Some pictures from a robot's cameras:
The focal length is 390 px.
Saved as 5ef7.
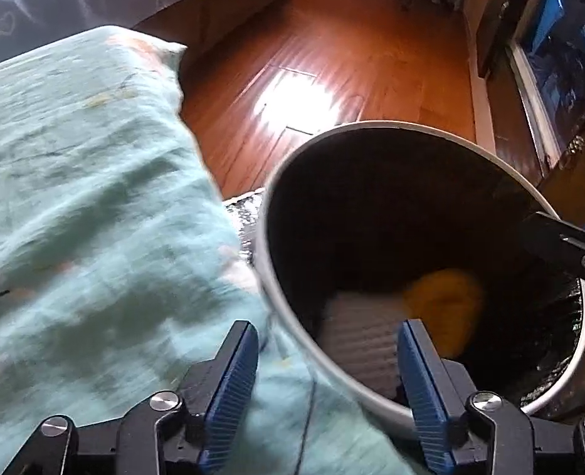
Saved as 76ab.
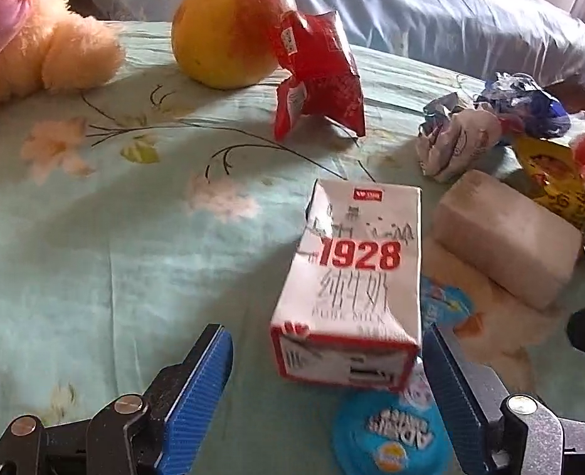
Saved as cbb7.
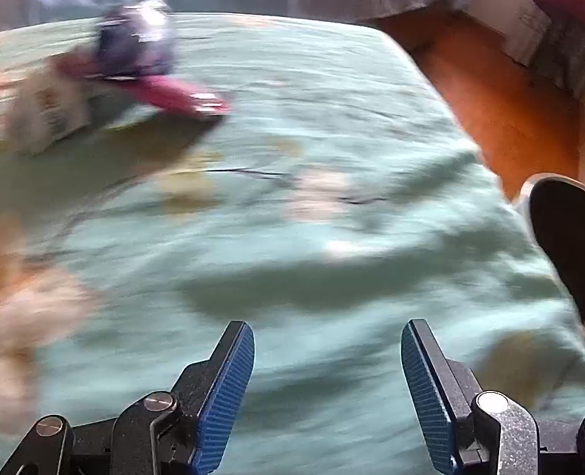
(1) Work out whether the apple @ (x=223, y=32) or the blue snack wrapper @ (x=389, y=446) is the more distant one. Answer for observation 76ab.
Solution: apple
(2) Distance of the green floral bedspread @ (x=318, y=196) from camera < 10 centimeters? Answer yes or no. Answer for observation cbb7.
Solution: no
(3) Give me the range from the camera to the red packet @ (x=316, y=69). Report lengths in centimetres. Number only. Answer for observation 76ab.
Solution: 20.2
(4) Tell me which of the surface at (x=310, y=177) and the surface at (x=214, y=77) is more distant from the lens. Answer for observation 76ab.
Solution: surface at (x=214, y=77)
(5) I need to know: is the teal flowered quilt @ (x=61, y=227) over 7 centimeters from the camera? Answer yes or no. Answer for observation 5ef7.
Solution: yes
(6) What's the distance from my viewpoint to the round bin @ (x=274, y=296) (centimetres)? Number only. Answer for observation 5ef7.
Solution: 15.9
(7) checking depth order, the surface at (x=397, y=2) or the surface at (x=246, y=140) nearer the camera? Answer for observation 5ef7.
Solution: surface at (x=246, y=140)
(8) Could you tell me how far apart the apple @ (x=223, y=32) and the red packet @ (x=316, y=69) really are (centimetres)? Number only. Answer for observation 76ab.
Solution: 7.4
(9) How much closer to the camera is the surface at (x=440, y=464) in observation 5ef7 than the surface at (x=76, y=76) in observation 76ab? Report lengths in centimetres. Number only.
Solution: 16.5
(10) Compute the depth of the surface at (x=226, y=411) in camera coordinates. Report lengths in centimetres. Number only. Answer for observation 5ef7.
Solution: 8.9
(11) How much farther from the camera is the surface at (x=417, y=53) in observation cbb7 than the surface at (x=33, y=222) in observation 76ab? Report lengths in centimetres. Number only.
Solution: 135.7
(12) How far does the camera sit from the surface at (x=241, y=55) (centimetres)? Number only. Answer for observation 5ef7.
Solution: 116.7
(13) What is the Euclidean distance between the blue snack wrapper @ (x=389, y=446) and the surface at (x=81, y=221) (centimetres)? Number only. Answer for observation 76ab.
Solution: 16.8
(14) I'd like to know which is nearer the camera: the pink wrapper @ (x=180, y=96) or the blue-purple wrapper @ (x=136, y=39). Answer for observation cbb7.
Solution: blue-purple wrapper
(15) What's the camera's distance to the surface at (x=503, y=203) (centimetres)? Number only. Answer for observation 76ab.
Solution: 18.3
